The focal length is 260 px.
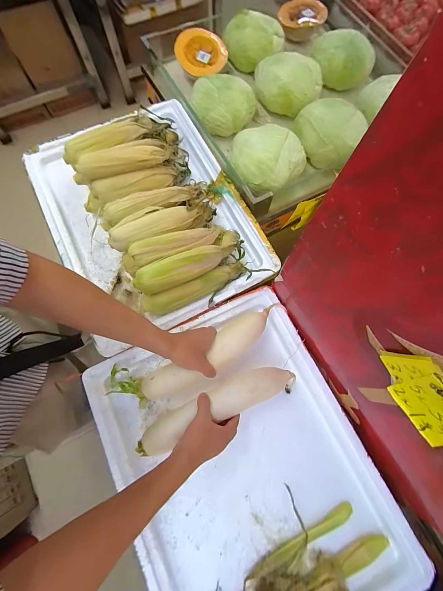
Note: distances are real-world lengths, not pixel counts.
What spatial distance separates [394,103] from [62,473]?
1565 mm

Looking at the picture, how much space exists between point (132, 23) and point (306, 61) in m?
1.313

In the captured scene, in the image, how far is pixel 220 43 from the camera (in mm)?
753

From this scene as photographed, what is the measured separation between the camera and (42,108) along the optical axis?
1.588 m

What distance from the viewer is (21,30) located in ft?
4.483

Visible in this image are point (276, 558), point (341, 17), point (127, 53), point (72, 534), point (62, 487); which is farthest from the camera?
point (127, 53)

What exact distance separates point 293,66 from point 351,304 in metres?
0.730

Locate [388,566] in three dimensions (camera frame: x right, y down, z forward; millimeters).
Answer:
(290, 470, 449)

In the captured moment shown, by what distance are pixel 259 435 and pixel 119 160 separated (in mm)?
654

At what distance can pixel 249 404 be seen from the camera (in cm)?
46.7

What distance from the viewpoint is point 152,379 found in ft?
1.642

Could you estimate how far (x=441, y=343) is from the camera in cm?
25.4

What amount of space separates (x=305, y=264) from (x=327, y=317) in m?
0.096

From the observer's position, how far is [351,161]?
0.801 feet

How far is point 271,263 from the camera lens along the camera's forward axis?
0.601 m

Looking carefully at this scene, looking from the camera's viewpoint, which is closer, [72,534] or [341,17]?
[72,534]

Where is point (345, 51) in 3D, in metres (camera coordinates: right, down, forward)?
(0.346, -0.682, 0.724)

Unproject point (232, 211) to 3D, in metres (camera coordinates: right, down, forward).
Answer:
(0.027, -0.208, 0.643)

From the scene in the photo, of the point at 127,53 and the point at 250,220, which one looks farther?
the point at 127,53

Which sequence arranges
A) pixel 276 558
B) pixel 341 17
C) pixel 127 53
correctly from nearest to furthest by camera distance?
pixel 276 558 → pixel 341 17 → pixel 127 53

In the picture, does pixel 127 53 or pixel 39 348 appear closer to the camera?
pixel 39 348

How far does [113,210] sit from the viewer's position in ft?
1.832

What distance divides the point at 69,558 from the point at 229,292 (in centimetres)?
46.1
